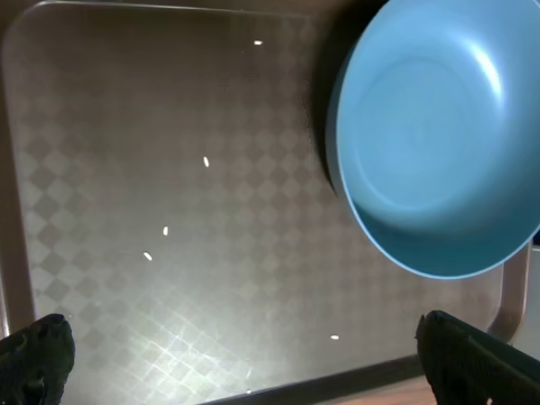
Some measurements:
In this picture, how far from the camera is the point at column 285, row 239?
Answer:
0.269 m.
Depth order question: does the point at column 252, row 259 come after the point at column 11, row 104 going away from the camera?
Answer:
Yes.
The point at column 452, row 42 — depth?
Answer:
0.286 m.
Between the point at column 267, row 45 and the point at column 273, row 60, what's the distance?
Answer:
0.010 m.
How far away from the viewer does the point at column 267, row 45 sit?
Answer:
0.247 m.
